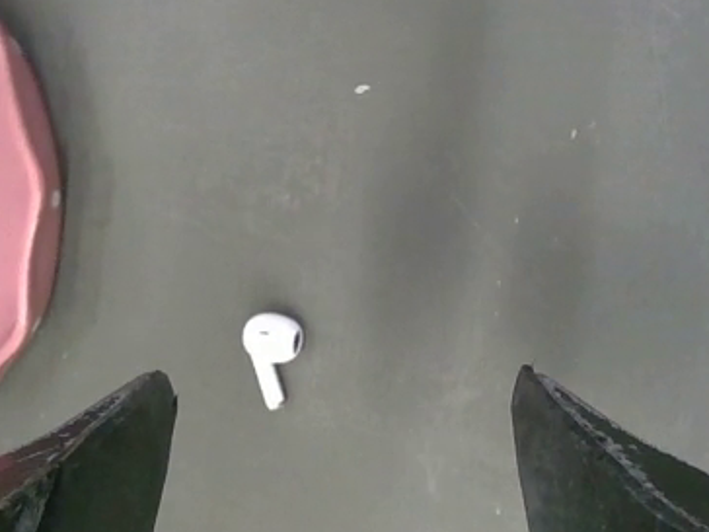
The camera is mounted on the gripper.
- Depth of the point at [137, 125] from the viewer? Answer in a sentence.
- The point at [137, 125] has a depth from the camera of 26.2 cm.
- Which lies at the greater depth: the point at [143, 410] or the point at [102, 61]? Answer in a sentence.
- Depth comparison of the point at [143, 410] and the point at [102, 61]: the farther is the point at [102, 61].
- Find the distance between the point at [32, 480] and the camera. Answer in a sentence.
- From where the picture was taken, the point at [32, 480] is about 9.0 cm away.
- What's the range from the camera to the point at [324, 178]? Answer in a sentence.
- Relative to the camera, the point at [324, 178] sits at a depth of 23.8 cm.
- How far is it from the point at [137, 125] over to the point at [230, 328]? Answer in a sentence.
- The point at [137, 125] and the point at [230, 328] sit about 7.6 cm from each other.
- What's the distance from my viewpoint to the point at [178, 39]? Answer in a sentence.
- The range from the camera to the point at [178, 39] is 25.2 cm.
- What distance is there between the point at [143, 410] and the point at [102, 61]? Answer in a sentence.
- The distance separating the point at [143, 410] and the point at [102, 61] is roughly 17.5 cm.
